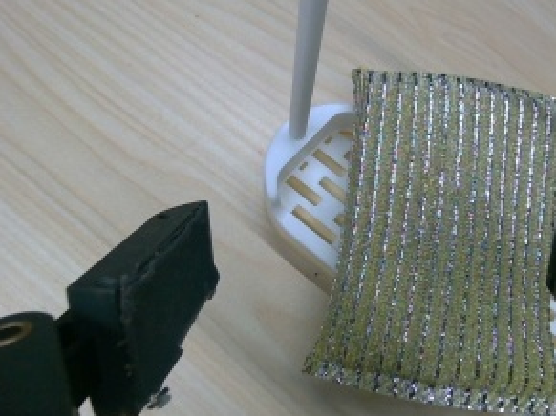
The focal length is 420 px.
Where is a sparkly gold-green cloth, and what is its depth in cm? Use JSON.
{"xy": [434, 338], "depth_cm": 14.6}
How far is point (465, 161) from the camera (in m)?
0.164
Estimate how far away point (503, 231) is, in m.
0.159
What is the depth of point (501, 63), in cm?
24.7
